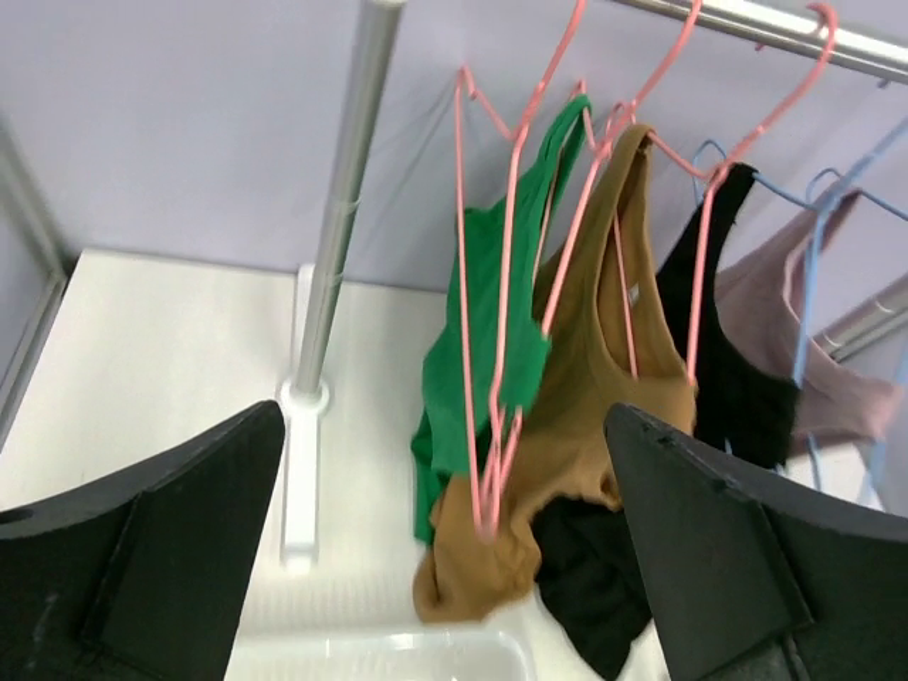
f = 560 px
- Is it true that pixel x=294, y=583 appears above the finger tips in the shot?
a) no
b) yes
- a
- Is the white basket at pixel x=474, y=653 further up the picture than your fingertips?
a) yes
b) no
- b
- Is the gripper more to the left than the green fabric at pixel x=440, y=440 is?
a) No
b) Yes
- a
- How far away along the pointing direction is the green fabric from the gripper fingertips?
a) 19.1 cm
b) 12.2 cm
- a
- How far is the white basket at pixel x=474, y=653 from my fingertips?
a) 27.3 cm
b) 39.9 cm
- b
